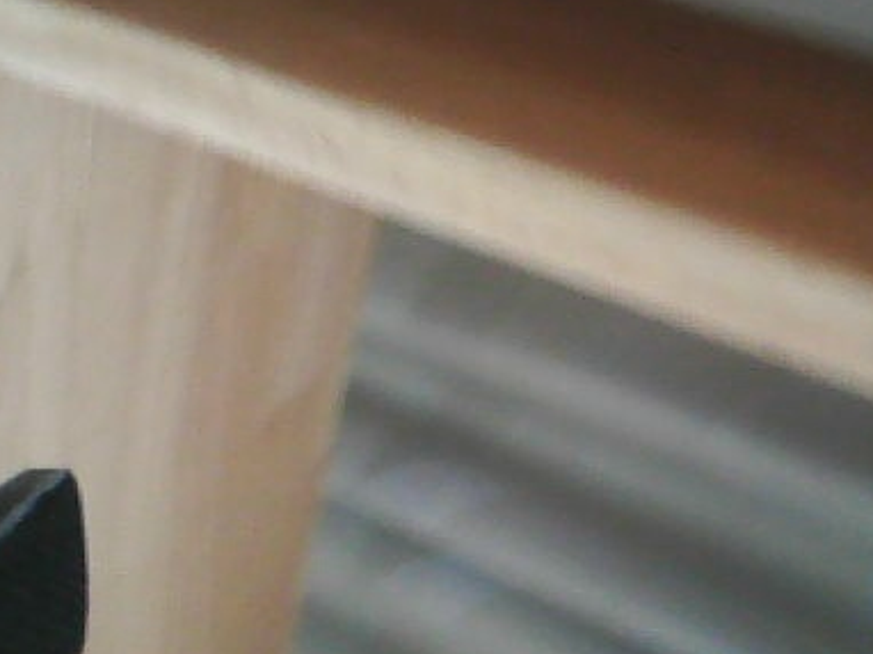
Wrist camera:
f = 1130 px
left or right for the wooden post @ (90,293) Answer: left
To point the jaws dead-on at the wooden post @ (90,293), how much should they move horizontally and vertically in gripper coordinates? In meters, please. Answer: left 0.114 meters, then down 0.056 meters
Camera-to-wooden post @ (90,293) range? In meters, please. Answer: 0.328 meters
